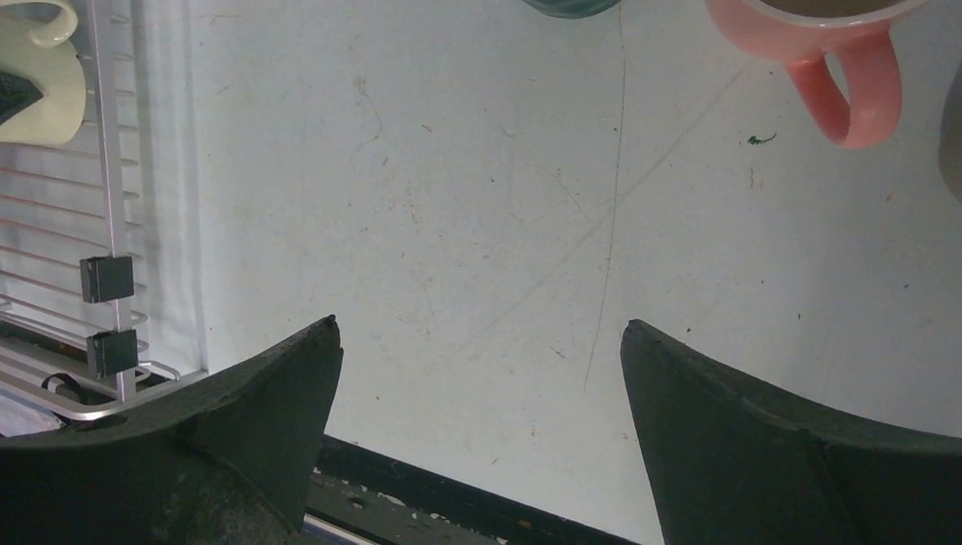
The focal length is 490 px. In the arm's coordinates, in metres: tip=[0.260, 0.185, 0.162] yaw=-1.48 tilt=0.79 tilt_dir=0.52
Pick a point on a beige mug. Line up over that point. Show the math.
Beige mug: pixel (38, 53)
Where the gripper would land: (583, 257)
Error right in the picture ~ -0.358 m
Error up in the picture ~ 0.128 m
Picture right, in the arm's axes = (cos(yaw), sin(yaw)) = (cos(-1.48), sin(-1.48)) = (0.091, -0.996)
Picture up, in the arm's axes = (-sin(yaw), cos(yaw)) = (0.996, 0.091)
Move = error right * picture right + error up * picture up = -0.358 * (0.091, -0.996) + 0.128 * (0.996, 0.091) = (0.095, 0.368) m
Goal = tip + move = (0.260, 0.185) + (0.095, 0.368) = (0.355, 0.553) m
Distance to move = sqrt(0.095**2 + 0.368**2) = 0.380 m
Lined up before moving (within 0.02 m)? 0.380 >= 0.02, so no
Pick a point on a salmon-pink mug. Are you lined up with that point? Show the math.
Salmon-pink mug: pixel (860, 45)
Where the gripper would land: (583, 257)
Error right in the picture ~ 0.102 m
Error up in the picture ~ 0.087 m
Picture right, in the arm's axes = (cos(yaw), sin(yaw)) = (cos(-1.48), sin(-1.48)) = (0.091, -0.996)
Picture up, in the arm's axes = (-sin(yaw), cos(yaw)) = (0.996, 0.091)
Move = error right * picture right + error up * picture up = 0.102 * (0.091, -0.996) + 0.087 * (0.996, 0.091) = (0.096, -0.094) m
Goal = tip + move = (0.260, 0.185) + (0.096, -0.094) = (0.356, 0.091) m
Distance to move = sqrt(0.096**2 + (-0.094)**2) = 0.134 m
Lined up (within 0.02 m)? 0.134 >= 0.02, so no
